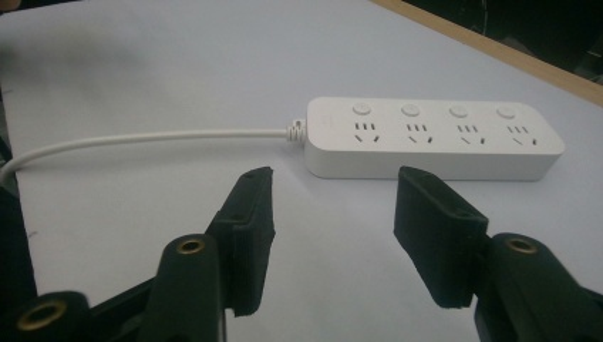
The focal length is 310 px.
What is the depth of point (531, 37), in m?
1.477
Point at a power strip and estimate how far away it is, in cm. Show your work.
Position in the image: (434, 140)
Edges: (306, 136), (563, 143)
Size in pixels = sqrt((563 - 306)^2 + (143 - 136)^2) = 257 px
Actual size ≈ 20.0 cm
Distance = focal length * actual size / size in pixels = 310 * 20.0 / 257 = 24.1 cm
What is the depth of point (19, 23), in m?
0.405
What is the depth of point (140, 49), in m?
0.375
